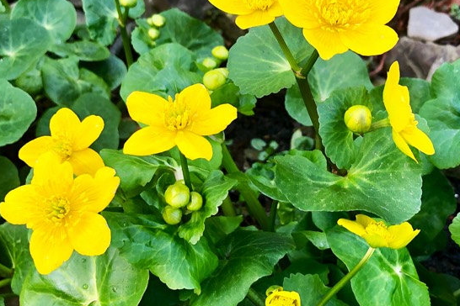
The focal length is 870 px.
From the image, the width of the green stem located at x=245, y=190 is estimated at 0.2 in.
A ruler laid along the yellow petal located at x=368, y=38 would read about 0.8 in.
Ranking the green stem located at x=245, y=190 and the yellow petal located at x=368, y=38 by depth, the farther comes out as the green stem.
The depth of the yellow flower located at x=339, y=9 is 11.5 in.
